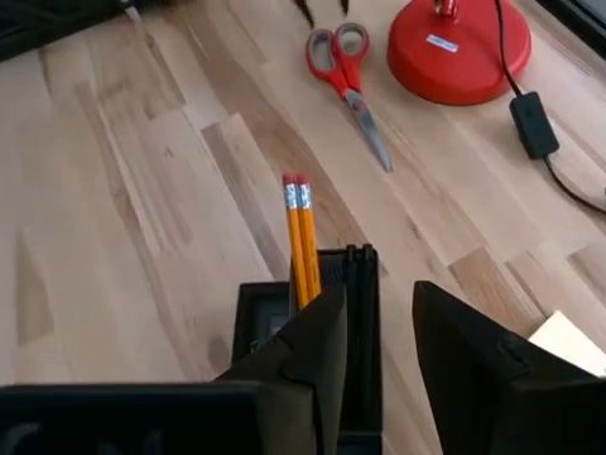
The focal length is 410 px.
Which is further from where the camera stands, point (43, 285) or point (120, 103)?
point (120, 103)

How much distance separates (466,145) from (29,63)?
0.512m

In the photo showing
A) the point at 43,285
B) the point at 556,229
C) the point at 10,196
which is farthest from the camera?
the point at 10,196

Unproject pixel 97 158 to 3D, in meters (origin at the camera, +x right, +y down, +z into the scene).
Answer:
(-0.209, -0.071, 0.443)

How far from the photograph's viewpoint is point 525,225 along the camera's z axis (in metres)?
0.345

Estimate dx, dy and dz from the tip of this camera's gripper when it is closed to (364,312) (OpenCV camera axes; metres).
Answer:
(0.015, 0.032, 0.136)

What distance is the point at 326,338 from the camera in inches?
2.83

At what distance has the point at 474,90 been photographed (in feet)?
1.276

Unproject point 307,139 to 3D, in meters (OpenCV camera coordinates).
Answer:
(0.005, -0.088, 0.416)

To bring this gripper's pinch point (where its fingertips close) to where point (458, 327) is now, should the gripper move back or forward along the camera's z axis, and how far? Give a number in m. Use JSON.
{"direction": "back", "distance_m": 0.034}

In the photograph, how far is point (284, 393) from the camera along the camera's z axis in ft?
0.122

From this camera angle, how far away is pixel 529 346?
0.066 meters

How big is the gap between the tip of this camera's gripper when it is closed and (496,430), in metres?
0.051

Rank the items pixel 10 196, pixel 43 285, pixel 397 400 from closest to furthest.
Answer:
pixel 397 400 < pixel 43 285 < pixel 10 196

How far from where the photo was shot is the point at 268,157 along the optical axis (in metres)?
0.413

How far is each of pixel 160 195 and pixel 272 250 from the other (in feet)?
0.421

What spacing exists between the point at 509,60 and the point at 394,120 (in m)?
0.130

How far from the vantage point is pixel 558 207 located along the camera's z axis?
346mm

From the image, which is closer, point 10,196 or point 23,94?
point 10,196

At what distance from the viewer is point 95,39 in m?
0.522

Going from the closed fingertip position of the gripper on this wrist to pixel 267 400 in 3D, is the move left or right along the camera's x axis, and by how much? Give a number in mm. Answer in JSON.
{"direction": "left", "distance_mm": 25}

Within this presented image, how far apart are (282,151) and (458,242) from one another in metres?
0.192

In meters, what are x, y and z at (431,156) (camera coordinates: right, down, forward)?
(0.125, -0.069, 0.387)

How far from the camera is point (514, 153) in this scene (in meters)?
0.375

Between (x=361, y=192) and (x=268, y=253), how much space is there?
0.337 feet

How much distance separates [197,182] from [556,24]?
0.429 metres
